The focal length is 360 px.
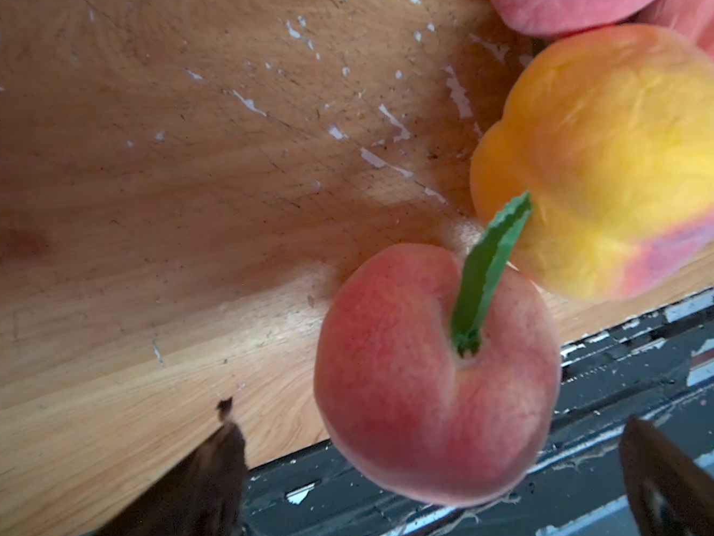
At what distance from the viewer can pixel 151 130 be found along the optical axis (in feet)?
0.444

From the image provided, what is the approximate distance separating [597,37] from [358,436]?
123mm

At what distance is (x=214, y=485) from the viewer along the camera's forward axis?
0.090 metres

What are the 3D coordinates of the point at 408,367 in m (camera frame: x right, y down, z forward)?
(0.015, 0.025, 0.099)

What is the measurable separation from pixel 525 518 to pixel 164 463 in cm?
19.7

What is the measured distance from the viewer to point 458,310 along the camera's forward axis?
104mm

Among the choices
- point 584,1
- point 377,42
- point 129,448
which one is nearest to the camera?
point 584,1

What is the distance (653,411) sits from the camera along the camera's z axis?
20.2 centimetres

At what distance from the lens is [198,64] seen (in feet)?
0.424

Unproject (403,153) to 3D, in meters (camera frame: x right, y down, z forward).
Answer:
(0.020, -0.044, 0.143)

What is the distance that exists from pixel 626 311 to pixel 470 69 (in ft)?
0.480

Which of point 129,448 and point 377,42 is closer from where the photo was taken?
point 377,42

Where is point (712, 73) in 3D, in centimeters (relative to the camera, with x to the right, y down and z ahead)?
(8.9, -4.5, 7.3)

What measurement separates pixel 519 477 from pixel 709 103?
107 mm

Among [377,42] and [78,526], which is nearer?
[377,42]

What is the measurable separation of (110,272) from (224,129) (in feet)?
0.212

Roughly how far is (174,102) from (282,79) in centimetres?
3.7

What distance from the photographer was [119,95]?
0.131 m

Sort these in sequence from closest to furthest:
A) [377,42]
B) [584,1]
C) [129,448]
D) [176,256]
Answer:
1. [584,1]
2. [377,42]
3. [176,256]
4. [129,448]

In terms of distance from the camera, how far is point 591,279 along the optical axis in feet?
0.325

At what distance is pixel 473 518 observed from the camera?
21.1 cm

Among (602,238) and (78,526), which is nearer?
(602,238)

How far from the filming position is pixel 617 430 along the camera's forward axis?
0.204 metres
